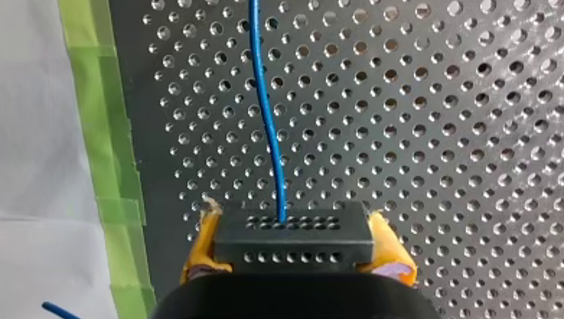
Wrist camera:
Input: Which of the black connector seen at <293, 237> or point <522, 75> is the shorter distance from the camera?
Output: black connector seen at <293, 237>
Input: What is the depth value of point <65, 39> in cm? Roughly is fine. Digits only.
Output: 33
Input: What's the camera depth reading for point <407, 276> in cm? Roughly is fine. Digits only.
Output: 12
Input: Judging from the image, how far is point <407, 276> from the black connector seen at <293, 237> in cm? Roughly is fine. Digits only.
Output: 3
Input: Is point <355, 7> less than 60 cm away from where the picture was taken? Reply YES or NO.
Output: YES
Input: Would point <165, 169> be more than 20 cm from the camera in this shot? Reply YES or NO.
Output: YES
Input: does point <134, 176> exceed 70 cm in distance from the camera
Reply YES or NO.
Output: NO
